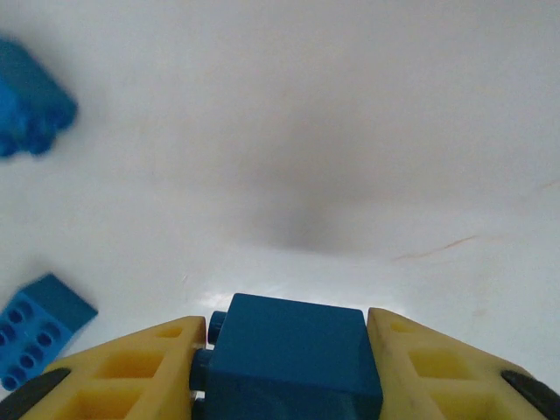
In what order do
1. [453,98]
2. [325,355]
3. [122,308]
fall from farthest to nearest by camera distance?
[122,308], [453,98], [325,355]

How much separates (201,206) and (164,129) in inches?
1.46

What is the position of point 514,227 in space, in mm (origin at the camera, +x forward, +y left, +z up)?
(140, -97, -7)

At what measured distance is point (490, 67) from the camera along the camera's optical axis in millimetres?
128

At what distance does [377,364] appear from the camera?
79mm

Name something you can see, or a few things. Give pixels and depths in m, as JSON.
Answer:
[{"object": "blue lego", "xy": [290, 353], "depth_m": 0.076}]

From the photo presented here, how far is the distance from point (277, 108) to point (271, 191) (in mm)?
34

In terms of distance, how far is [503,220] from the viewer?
14.0 centimetres

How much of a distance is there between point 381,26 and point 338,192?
65 mm

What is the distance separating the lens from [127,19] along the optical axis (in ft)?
0.46

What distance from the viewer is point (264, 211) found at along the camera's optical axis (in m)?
0.15

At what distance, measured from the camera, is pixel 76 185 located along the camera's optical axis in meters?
0.16

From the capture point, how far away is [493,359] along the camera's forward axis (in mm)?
69

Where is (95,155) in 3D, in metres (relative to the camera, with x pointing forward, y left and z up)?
(0.154, 0.082, 0.025)

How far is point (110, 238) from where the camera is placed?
162mm

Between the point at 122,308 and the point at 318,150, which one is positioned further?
the point at 122,308

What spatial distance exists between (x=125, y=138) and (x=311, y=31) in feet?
0.30

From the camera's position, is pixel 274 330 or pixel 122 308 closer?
pixel 274 330
